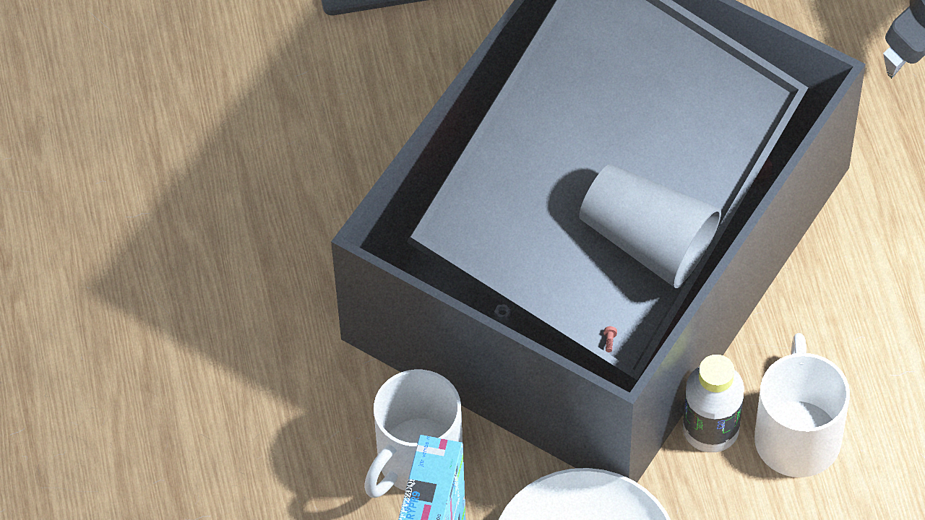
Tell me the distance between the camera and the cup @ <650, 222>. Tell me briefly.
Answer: The depth is 2.74 meters.
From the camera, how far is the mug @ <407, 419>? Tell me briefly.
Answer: It's about 2.85 meters away.
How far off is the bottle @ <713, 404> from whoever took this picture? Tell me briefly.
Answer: The depth is 2.77 meters.
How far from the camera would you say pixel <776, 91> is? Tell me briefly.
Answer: 2.87 meters, roughly.
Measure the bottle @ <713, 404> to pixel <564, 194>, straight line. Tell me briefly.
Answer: Approximately 0.23 meters.
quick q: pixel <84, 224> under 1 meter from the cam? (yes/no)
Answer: No.
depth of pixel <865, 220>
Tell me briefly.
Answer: About 2.95 meters.
